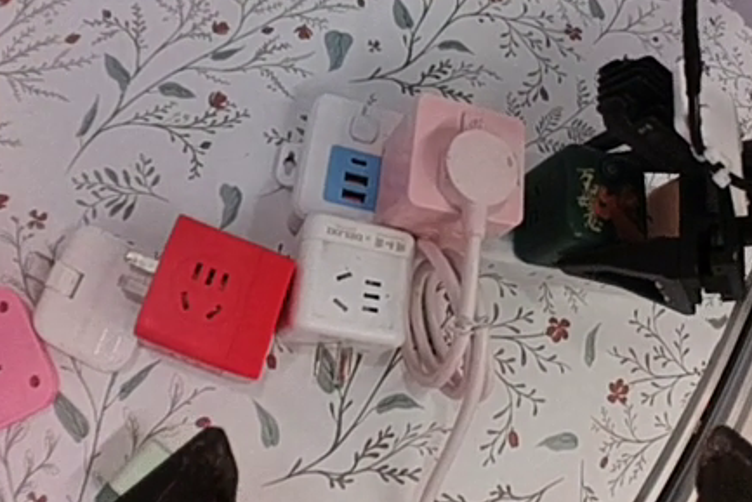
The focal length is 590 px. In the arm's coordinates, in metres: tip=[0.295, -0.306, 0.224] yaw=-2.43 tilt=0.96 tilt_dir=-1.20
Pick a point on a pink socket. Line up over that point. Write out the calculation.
Pink socket: pixel (2, 370)
Spot straight below the gripper: (278, 436)
Error right in the picture ≈ -0.145 m
Error up in the picture ≈ 0.010 m
Picture right, in the arm's axes = (cos(yaw), sin(yaw)) = (cos(-2.43), sin(-2.43)) = (-0.757, -0.653)
Picture up, in the arm's axes = (-sin(yaw), cos(yaw)) = (0.653, -0.757)
Move = error right · picture right + error up · picture up = -0.145 · (-0.757, -0.653) + 0.010 · (0.653, -0.757) = (0.116, 0.087) m
Target = tip + move = (0.295, -0.306) + (0.116, 0.087) = (0.411, -0.219) m
Length of the move = √(0.116² + 0.087²) = 0.145 m
Lined up to begin with (within 0.02 m)? 0.145 ≥ 0.02, so no
